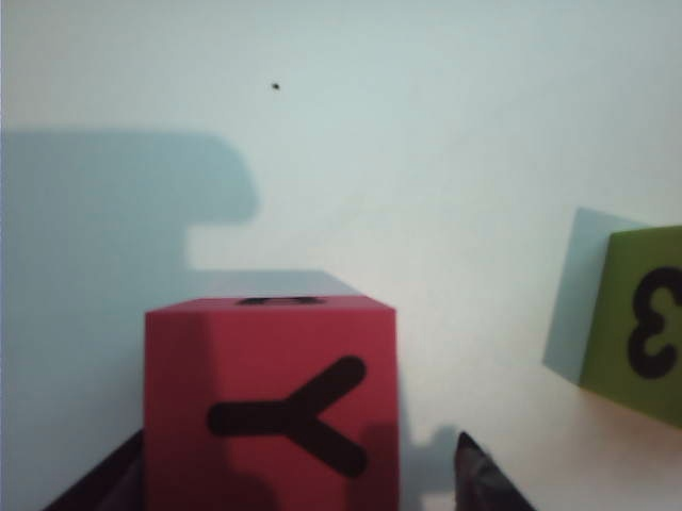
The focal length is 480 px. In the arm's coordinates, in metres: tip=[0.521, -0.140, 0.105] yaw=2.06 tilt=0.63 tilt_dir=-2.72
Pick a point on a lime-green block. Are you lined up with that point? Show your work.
Lime-green block: pixel (634, 325)
Going straight down, the gripper lands at: (302, 450)
Offset right in the image ≈ 0.089 m
Offset up in the image ≈ 0.026 m
Image right, in the arm's axes = (cos(yaw), sin(yaw)) = (cos(2.06), sin(2.06)) = (-0.470, 0.883)
Image up, in the arm's axes = (-sin(yaw), cos(yaw)) = (-0.883, -0.470)
Move = offset right × image right + offset up × image up = 0.089 × (-0.470, 0.883) + 0.026 × (-0.883, -0.470) = (-0.065, 0.066) m
Goal = tip + move = (0.521, -0.140) + (-0.065, 0.066) = (0.456, -0.074) m
Length of the move = √((-0.065)² + 0.066²) = 0.093 m
Lined up (within 0.02 m)? 0.093 ≥ 0.02, so no
